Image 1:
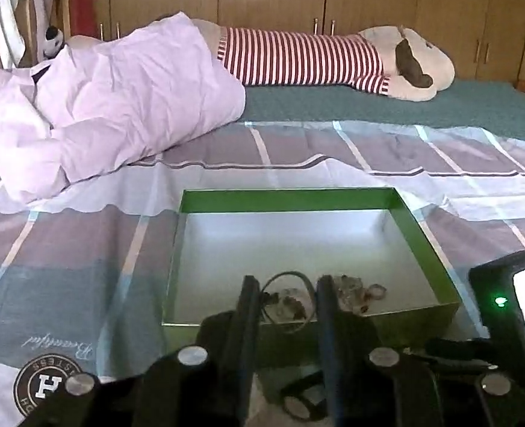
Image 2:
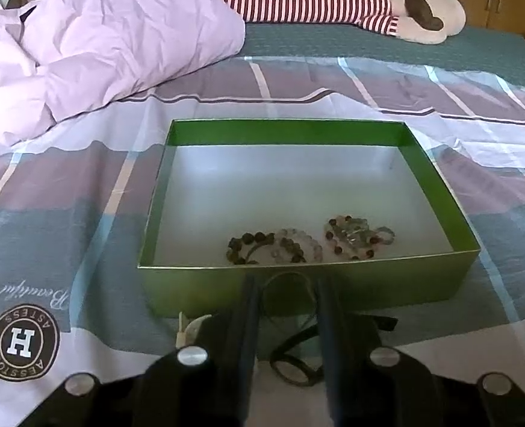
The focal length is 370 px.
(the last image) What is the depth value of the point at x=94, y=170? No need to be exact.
About 43 cm.

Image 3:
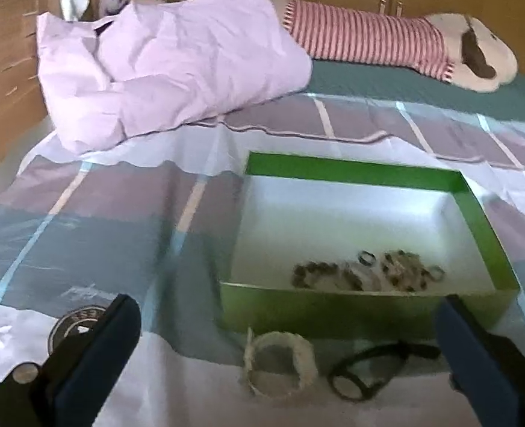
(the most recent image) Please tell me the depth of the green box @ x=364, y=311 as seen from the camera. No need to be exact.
About 29 cm.

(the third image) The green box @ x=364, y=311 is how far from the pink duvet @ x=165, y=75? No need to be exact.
About 50 cm.

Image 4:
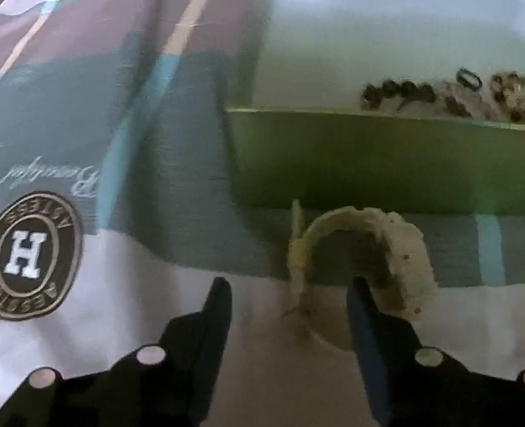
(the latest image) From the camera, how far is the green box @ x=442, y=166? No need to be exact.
About 14 cm.

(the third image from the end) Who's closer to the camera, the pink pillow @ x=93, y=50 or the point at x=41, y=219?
The point at x=41, y=219.

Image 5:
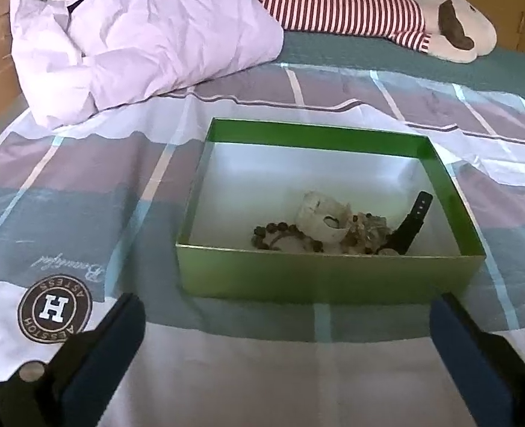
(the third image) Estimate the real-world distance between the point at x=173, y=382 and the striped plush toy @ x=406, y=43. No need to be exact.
About 107 cm.

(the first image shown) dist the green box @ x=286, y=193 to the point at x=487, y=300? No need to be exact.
About 30 cm.

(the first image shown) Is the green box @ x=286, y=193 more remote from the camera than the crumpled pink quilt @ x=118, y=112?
No.

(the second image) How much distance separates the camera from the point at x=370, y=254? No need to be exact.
About 35 cm.

